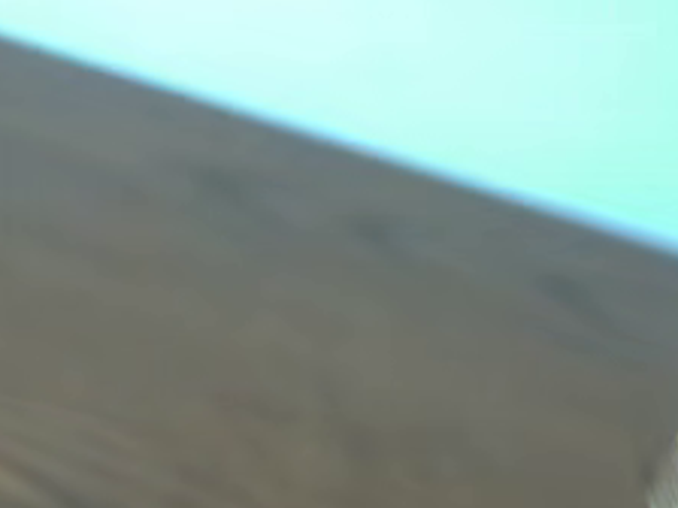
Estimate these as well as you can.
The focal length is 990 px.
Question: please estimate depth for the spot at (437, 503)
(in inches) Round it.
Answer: 14in

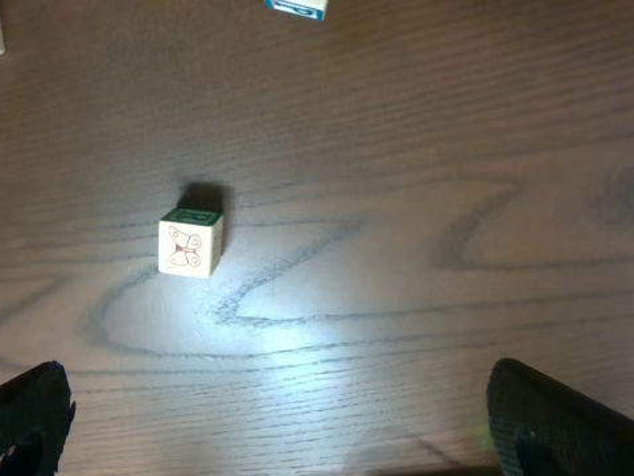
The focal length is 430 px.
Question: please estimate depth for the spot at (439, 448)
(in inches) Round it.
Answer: 12in

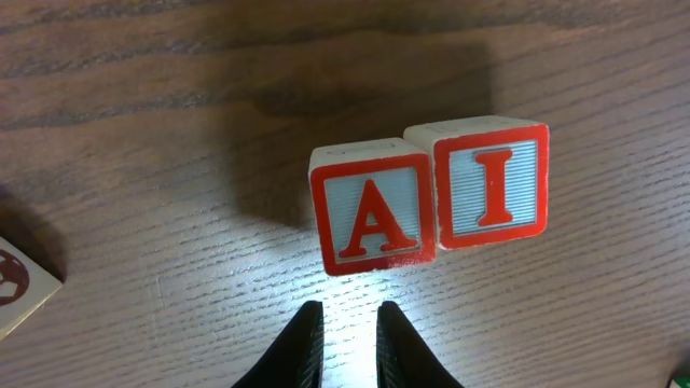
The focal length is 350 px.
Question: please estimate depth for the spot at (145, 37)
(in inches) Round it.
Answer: 4in

